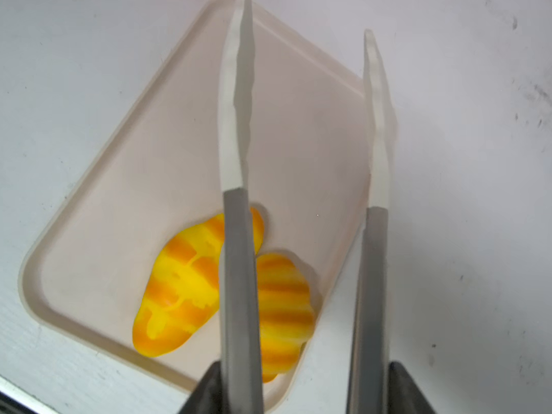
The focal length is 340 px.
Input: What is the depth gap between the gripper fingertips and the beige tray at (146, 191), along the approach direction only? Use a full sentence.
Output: Along the tool axis, the beige tray at (146, 191) sits beyond the tool tip by 7.6 in.
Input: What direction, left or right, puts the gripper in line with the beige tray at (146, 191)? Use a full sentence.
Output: To reach the beige tray at (146, 191), the hand has to go left.
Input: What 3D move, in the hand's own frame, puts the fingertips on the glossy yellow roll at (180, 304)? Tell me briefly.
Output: It's 3.5 in left, 3.7 in down and 4.8 in forward.
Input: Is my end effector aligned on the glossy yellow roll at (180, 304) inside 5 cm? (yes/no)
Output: no
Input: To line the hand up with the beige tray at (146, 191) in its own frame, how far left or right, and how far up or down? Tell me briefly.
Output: Shift 5.2 in left and 1.8 in down.
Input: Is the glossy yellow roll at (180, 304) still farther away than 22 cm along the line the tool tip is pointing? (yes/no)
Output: no
